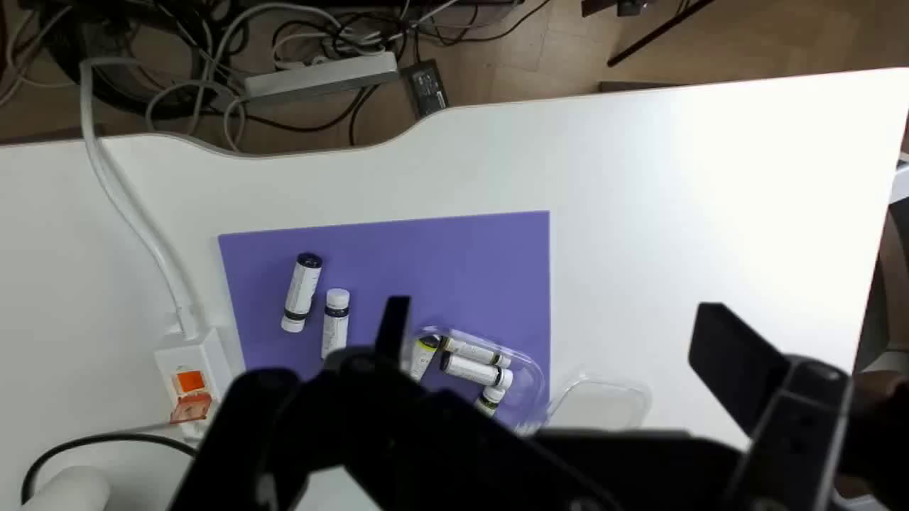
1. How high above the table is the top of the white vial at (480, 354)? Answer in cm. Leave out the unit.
2.9
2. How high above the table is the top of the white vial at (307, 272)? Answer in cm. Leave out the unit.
2.6
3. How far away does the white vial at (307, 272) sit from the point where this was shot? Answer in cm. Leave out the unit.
49.4
